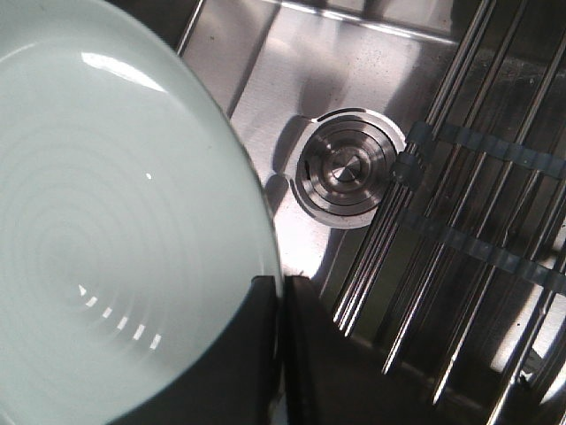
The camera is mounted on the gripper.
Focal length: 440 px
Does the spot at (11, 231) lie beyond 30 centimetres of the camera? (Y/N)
N
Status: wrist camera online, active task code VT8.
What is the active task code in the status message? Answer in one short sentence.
The active task code is VT8.
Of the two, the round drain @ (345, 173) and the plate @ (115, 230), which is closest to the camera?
plate
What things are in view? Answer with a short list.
Plate, sink, drain, metal rack, dark gripper
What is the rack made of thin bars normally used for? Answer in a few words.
Holding dishes while they drain
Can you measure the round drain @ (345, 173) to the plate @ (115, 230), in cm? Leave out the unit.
36.6
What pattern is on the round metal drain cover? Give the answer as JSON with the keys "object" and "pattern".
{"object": "drain cover", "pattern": "concentric rings"}
